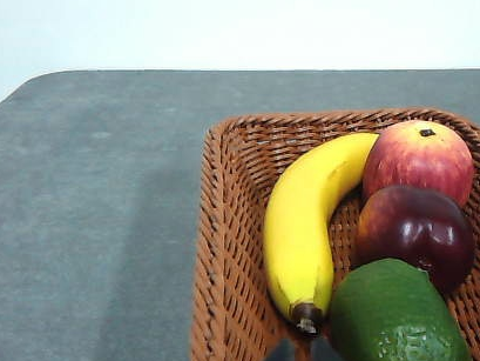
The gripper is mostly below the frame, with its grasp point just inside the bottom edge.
In order to align with the red-orange apple, should the arm translate left or right? Tell me briefly.
Going by the photo, right.
For the brown wicker basket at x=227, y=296, what's the left/right correction for the gripper? Tell me briefly.
That's 3.3 cm to the left.
Must the jaws be moved left so they line up with the dark purple fruit? Write 1 for yes and 0 for no.
0
what's the side-to-side gap from the fingers to the avocado
Tell me briefly.
Close to 3.7 cm to the right.
If the hand keeps moving straight where it points, how far until the fingertips are level with the avocado? Tell me briefly.
6.9 cm along the approach axis.
How big is the gap between the gripper tips and the banana? Tell me briefly.
I estimate 17.8 cm.
